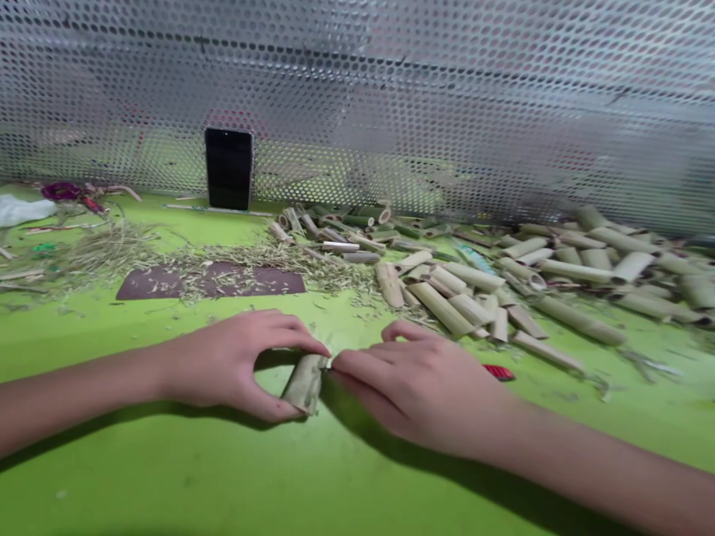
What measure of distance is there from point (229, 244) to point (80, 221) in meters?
0.238

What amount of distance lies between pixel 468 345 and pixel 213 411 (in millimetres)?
272

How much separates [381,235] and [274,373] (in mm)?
321

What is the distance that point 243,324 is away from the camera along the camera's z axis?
180 millimetres

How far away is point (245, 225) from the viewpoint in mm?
376

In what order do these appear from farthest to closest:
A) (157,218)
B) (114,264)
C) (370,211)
(370,211), (157,218), (114,264)

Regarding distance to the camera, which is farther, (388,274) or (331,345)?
(388,274)

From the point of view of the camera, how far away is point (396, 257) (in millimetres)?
424

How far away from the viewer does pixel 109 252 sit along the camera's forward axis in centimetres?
22.8

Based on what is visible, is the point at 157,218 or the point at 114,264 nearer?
the point at 114,264

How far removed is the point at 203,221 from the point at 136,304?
222mm

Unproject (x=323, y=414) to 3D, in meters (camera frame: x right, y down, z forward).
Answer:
(-0.029, 0.160, 0.200)

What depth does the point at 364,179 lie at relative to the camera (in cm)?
45.4

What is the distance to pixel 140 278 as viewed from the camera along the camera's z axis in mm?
225

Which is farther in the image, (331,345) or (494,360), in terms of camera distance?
(494,360)

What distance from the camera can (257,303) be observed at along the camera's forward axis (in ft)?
0.855

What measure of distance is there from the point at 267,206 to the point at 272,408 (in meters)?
0.417

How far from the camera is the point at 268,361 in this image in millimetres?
214

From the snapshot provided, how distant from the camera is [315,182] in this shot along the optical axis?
44.0 centimetres

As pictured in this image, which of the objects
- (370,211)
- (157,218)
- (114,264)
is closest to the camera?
(114,264)

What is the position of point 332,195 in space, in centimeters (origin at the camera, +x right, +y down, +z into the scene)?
(-5.0, -19.0, 47.1)

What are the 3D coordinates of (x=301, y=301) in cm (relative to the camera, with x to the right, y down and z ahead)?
(-6.8, 5.4, 28.6)

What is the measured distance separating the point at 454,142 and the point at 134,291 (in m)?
0.522
